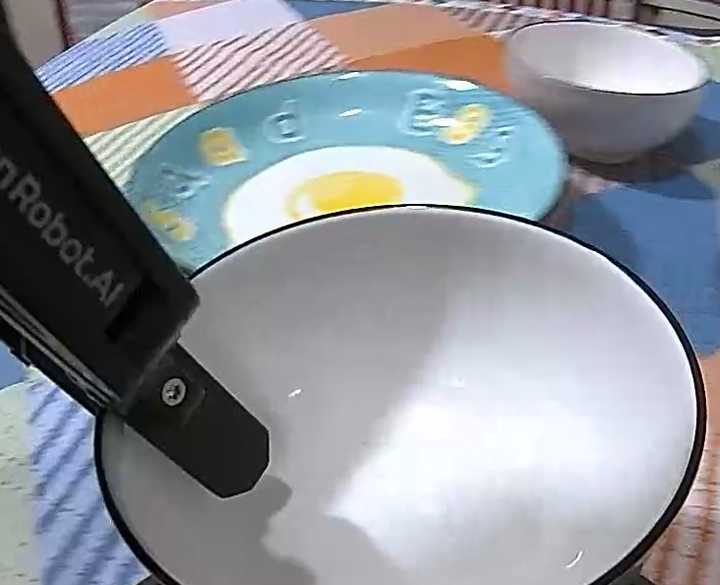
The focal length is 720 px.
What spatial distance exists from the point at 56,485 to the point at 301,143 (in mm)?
220

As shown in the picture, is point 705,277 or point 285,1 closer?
point 705,277

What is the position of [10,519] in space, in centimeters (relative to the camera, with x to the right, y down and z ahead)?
(-13.2, 8.0, 24.2)

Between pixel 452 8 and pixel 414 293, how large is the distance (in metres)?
0.542

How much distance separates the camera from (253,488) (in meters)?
0.153

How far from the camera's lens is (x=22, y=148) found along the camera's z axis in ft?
0.256

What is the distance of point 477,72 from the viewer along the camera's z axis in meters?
0.515

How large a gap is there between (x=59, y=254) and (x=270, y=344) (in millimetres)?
88

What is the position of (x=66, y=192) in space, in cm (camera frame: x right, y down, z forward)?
(-3.6, -1.3, 8.4)

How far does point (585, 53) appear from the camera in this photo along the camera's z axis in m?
0.433

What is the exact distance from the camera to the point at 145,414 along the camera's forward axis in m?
0.123

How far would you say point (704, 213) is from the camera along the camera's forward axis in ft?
1.187

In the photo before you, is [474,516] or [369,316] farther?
[369,316]

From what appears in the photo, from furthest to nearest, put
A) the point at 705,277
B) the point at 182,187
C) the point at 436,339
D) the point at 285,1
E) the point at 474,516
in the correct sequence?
the point at 285,1, the point at 182,187, the point at 705,277, the point at 436,339, the point at 474,516

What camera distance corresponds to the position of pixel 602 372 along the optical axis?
0.463 feet

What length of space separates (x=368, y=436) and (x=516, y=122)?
0.233m

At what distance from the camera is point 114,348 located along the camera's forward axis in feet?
0.323

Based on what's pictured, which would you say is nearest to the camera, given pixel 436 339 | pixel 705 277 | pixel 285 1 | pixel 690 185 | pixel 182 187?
pixel 436 339

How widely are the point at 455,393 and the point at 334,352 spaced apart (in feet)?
0.100

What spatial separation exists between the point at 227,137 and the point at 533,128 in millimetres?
157

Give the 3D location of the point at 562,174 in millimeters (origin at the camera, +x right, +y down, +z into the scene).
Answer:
(85, -51, 302)

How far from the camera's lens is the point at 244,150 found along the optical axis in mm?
383

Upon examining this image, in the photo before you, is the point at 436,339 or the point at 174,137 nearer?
the point at 436,339
